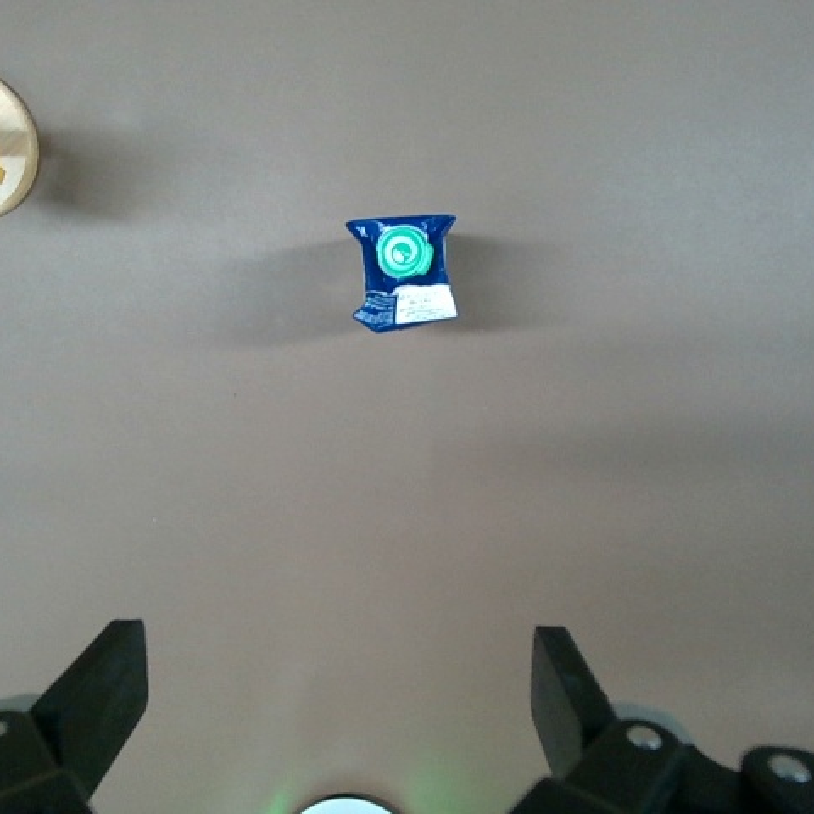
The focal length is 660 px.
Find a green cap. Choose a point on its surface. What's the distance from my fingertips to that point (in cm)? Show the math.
Where the fingertips would meet: pixel (340, 662), depth ≈ 16.4 cm
Green cap: pixel (404, 253), depth ≈ 42.2 cm
Forward = object depth - fingertip depth = 42.2 - 16.4 = 25.8 cm
Right of the fingertips ≈ 2.5 cm
Down from the fingertips ≈ -16.5 cm
Distance = √(forward² + right² + down²) = √(25.8² + 2.5² + (-16.5)²) = 30.7 cm
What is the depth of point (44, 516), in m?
0.665
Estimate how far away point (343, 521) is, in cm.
66.0
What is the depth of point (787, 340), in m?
0.611
